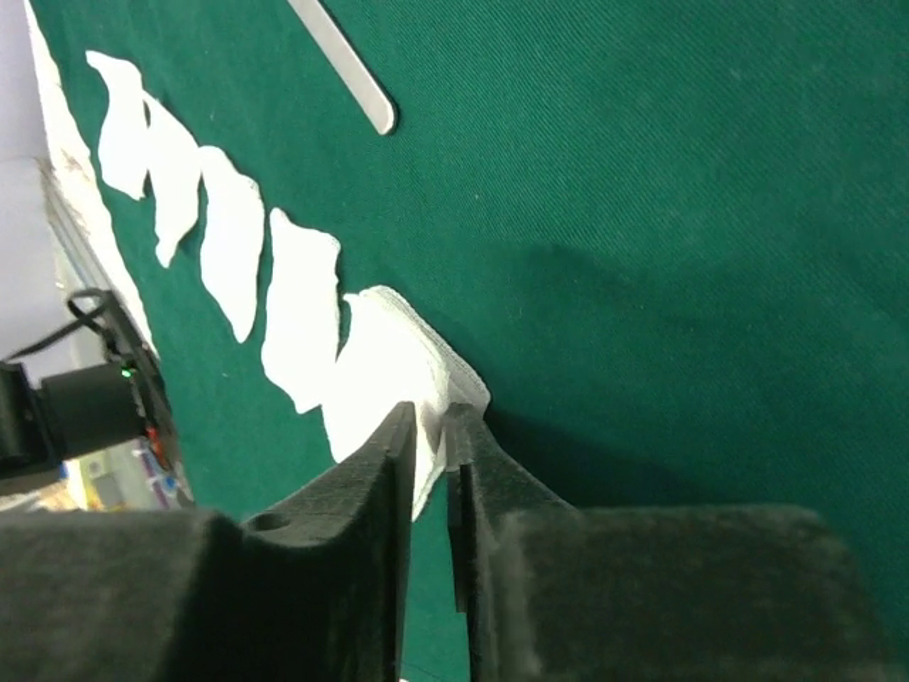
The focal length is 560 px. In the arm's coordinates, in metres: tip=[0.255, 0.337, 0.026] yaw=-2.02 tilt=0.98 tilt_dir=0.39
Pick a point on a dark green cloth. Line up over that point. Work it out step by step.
Dark green cloth: pixel (639, 202)
Going straight down, the gripper lands at: (434, 411)
Gap right in the picture ≈ 0.052 m
Gap up in the picture ≈ 0.055 m
Picture right, in the arm's axes = (cos(yaw), sin(yaw)) = (cos(-2.02), sin(-2.02)) = (-0.434, -0.901)
Picture up, in the arm's axes = (-sin(yaw), cos(yaw)) = (0.901, -0.434)
Move = gap right × picture right + gap up × picture up = 0.052 × (-0.434, -0.901) + 0.055 × (0.901, -0.434) = (0.027, -0.071) m
Target = tip + move = (0.255, 0.337) + (0.027, -0.071) = (0.282, 0.266) m
Length of the move = √(0.027² + (-0.071)²) = 0.076 m
Lined up before the move (within 0.02 m)? 0.076 ≥ 0.02, so no
